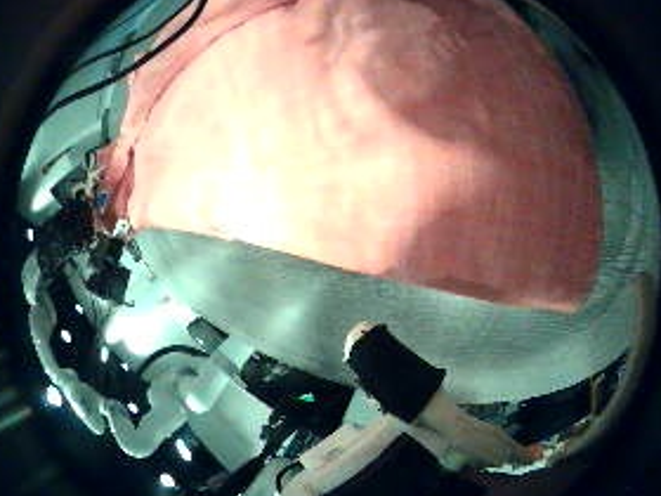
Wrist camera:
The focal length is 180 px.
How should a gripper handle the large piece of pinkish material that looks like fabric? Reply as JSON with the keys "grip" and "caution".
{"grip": "pinch an edge or corner gently", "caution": "move slowly so it does not snag or bunch up"}
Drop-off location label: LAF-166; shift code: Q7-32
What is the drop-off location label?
LAF-166
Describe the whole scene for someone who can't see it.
A round, fisheye-style view shows a large, brightly lit pinkish surface that looks like fabric, bordered by a grey-green area. Below it is a pale, stick-like object with a dark band, and dark clutter and cables sit around the left side. The corners of the picture are dark.
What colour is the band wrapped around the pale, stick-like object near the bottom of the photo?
Black
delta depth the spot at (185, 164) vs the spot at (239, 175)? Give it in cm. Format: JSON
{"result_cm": 2.4}
